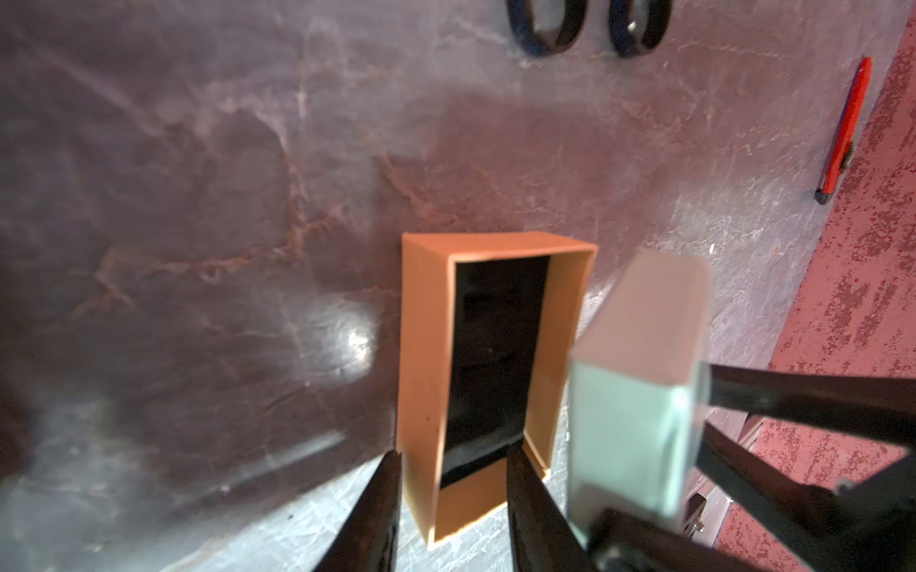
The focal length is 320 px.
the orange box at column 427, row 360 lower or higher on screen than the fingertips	higher
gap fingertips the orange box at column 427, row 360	0.037 metres
